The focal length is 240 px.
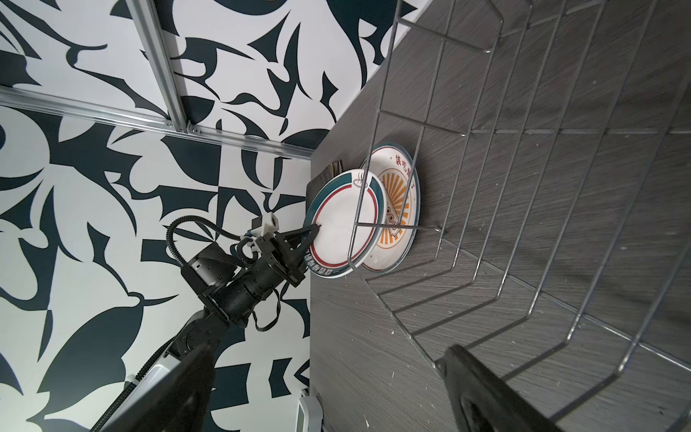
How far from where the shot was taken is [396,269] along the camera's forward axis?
0.376m

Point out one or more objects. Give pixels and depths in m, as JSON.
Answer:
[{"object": "teal-rimmed round plate", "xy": [339, 224], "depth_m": 0.432}]

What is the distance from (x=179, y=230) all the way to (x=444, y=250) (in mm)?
699

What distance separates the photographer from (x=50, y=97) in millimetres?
608

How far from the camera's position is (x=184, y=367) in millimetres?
79

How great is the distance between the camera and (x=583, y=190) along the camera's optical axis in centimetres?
18.4

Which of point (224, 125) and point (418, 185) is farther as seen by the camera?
point (224, 125)

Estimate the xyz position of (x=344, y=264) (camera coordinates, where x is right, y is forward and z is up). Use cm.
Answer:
(2.2, 37.8, -6.7)

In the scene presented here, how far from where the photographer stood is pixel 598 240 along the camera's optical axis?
0.573 ft

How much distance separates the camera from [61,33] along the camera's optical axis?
443 millimetres

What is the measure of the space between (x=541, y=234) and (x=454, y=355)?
7.26 inches

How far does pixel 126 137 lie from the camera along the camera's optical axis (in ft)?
2.239

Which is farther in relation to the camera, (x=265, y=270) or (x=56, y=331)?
(x=56, y=331)

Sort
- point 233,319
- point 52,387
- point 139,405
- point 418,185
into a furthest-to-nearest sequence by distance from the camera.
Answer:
point 52,387 → point 233,319 → point 418,185 → point 139,405

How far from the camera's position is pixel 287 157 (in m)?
0.864

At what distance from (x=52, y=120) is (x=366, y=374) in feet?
3.121

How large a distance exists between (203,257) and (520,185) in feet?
1.387

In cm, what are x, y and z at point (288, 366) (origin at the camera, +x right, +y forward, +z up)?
(-12.9, 75.5, -43.0)
